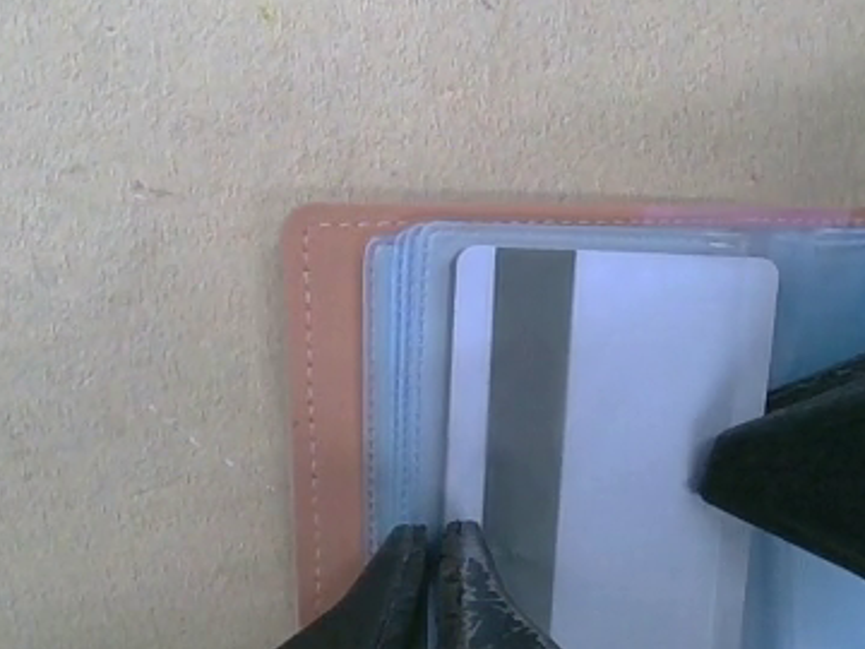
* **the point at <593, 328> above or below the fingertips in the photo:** Above
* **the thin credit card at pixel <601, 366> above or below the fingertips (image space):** Above
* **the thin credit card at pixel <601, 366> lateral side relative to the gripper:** Right
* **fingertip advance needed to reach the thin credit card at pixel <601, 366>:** 24 millimetres
